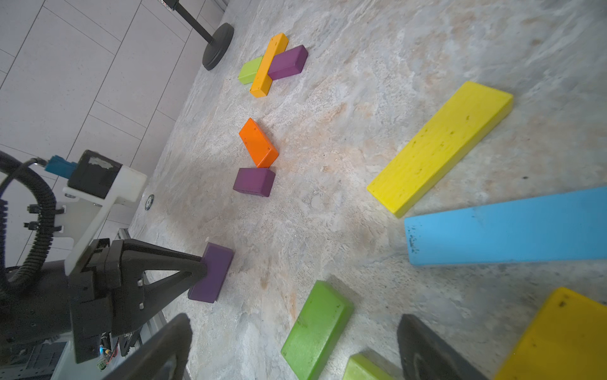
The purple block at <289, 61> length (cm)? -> 6.3 centimetres.
